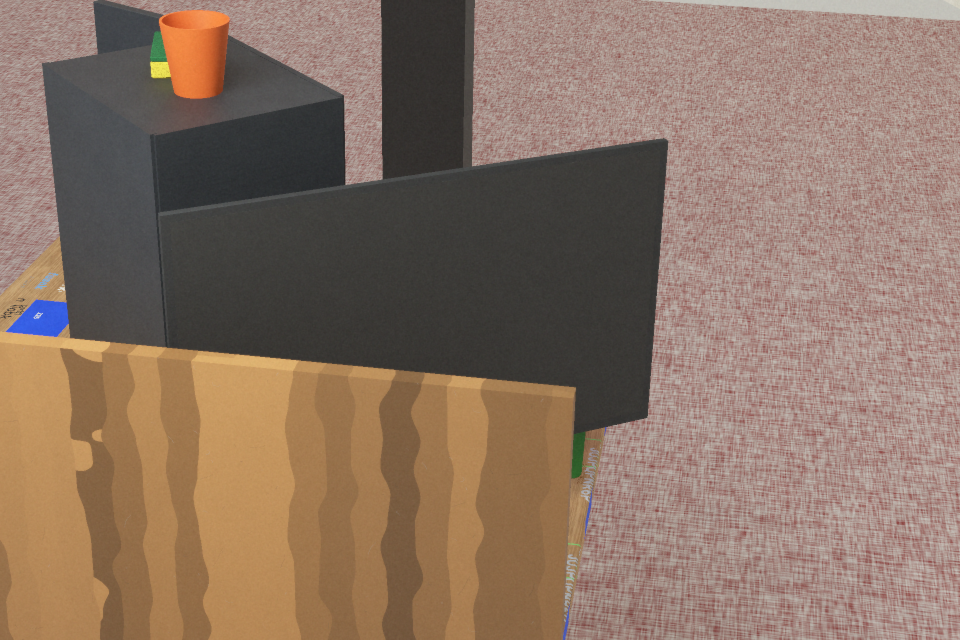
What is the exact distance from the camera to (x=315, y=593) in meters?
1.562

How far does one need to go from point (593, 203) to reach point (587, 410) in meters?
0.256

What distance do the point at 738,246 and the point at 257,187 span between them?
2.703 metres

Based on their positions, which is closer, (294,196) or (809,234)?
(294,196)

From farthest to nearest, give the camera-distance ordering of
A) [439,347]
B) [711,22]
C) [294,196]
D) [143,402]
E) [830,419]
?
[711,22] → [830,419] → [439,347] → [294,196] → [143,402]

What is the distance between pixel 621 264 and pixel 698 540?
4.545 feet

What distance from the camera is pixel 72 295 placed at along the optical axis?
78.04 inches

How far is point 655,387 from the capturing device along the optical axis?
360.9 cm

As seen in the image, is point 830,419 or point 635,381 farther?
point 830,419

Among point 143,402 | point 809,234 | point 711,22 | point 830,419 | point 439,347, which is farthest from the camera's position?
point 711,22

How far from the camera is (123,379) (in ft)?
4.893

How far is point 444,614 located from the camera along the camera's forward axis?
1.548 m

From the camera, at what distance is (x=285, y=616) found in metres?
1.580

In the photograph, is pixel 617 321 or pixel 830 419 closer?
pixel 617 321

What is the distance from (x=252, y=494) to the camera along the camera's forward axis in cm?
152.4

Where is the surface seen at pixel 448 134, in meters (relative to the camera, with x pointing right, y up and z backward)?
(-0.077, 0.456, -4.037)

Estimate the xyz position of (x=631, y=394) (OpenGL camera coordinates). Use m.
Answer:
(0.174, -0.086, -1.886)

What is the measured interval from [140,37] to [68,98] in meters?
0.273

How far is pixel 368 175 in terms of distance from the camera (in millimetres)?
4708

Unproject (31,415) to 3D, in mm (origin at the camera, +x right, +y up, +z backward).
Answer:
(-417, -89, -1526)

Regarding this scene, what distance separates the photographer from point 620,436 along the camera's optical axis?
3417 millimetres

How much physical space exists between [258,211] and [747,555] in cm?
170.1

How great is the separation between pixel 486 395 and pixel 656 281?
17.89 inches
